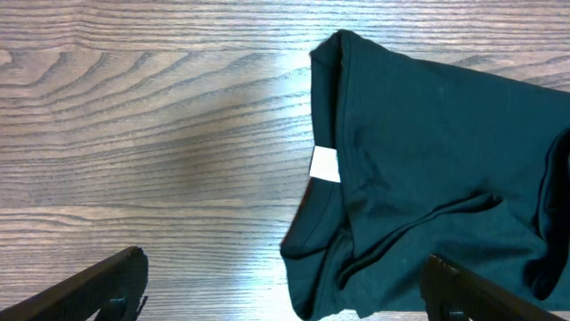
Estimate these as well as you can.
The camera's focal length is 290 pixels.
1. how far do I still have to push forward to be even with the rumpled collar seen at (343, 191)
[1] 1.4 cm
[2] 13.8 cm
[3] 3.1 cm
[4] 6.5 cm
[2] 13.8 cm
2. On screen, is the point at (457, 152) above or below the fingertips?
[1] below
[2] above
[2] above
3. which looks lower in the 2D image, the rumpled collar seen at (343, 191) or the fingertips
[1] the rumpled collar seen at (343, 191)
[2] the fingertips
[2] the fingertips
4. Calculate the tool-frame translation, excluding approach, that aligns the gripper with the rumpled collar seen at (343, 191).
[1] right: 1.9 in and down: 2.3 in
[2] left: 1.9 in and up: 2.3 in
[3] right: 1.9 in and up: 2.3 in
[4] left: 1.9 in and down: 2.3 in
[1] right: 1.9 in and down: 2.3 in
